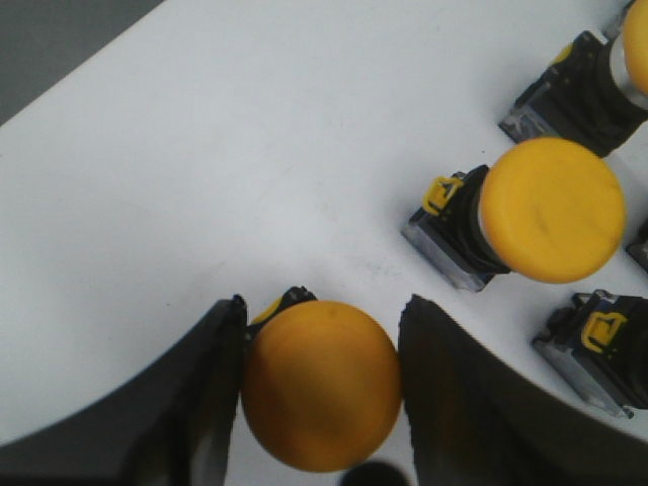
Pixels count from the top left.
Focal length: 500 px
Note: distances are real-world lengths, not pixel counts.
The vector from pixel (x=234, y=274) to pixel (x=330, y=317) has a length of 3.2 inches.
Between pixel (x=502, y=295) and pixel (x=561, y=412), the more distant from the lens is pixel (x=502, y=295).
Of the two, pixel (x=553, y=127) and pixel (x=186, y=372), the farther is pixel (x=553, y=127).
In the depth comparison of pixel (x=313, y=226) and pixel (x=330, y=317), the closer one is pixel (x=330, y=317).
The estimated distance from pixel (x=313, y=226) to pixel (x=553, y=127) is 3.8 inches.
